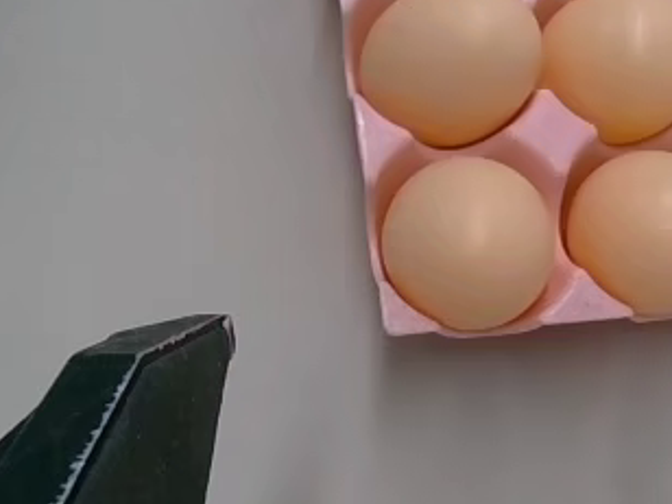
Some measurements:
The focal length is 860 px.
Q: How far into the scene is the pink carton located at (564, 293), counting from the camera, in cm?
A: 19.1
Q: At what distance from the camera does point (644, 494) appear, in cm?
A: 19.8
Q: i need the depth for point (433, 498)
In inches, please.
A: 7.6
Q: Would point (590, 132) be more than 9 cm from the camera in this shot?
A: yes
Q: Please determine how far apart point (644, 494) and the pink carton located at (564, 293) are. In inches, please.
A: 2.2
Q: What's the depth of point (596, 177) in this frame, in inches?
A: 7.9
